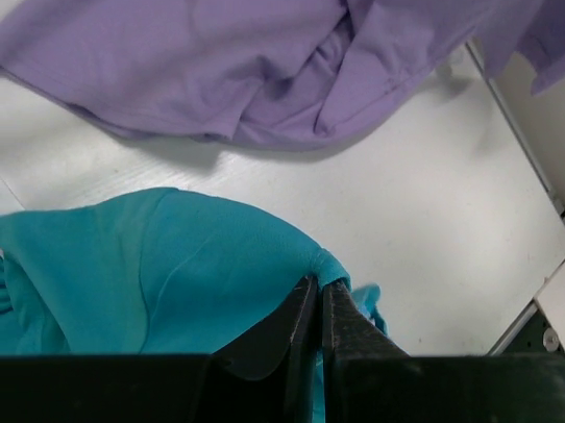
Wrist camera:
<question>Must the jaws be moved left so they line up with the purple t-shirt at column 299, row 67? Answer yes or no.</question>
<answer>Yes</answer>
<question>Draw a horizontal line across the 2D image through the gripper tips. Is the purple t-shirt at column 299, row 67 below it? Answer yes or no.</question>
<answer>No</answer>
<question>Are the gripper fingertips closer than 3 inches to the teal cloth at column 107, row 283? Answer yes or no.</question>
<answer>No</answer>
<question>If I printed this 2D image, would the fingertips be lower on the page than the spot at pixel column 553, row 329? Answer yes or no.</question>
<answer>No</answer>
